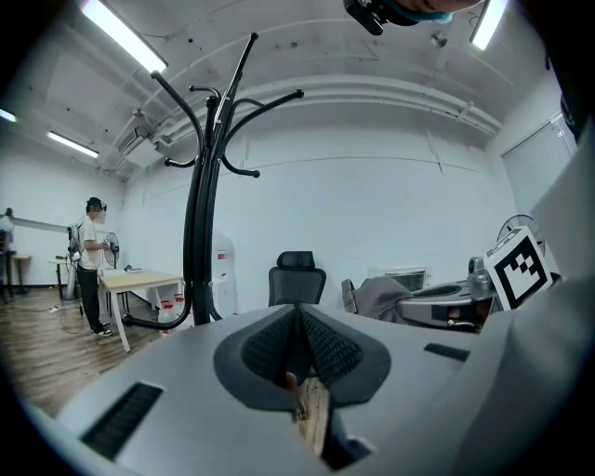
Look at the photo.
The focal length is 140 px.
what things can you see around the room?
coat rack, office chair, table, fans, people, ceiling lights
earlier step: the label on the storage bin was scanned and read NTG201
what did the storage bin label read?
NTG201
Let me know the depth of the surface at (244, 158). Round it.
173 centimeters
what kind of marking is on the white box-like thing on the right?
a black and white square marker pattern
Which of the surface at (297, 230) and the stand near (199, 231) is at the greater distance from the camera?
The surface at (297, 230)
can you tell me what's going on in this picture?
a fisheye view from a gripper shows a white-walled room with a black coat rack, an office chair and a person standing by a wooden table.
